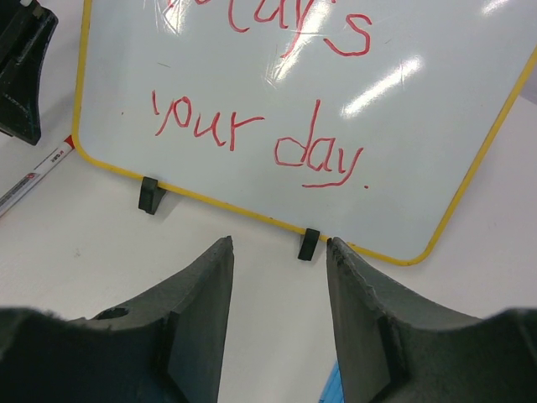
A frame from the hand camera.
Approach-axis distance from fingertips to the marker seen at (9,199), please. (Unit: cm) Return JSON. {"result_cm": 12.9}
